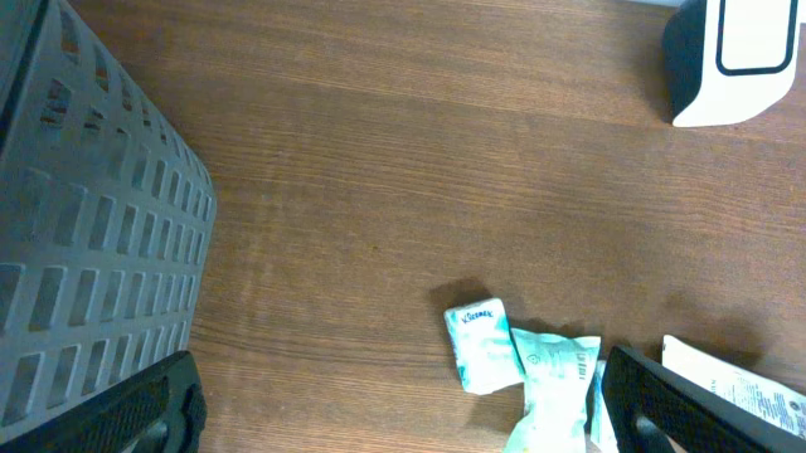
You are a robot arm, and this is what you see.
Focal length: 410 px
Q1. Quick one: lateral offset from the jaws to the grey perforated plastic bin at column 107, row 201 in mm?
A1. 157 millimeters to the left

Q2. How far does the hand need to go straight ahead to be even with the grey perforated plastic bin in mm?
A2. Around 127 millimeters

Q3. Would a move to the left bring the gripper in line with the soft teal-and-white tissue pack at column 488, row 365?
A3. No

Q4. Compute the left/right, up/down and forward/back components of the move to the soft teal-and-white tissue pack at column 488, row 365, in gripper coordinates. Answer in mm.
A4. 72 millimeters to the right, 189 millimeters down, 193 millimeters forward

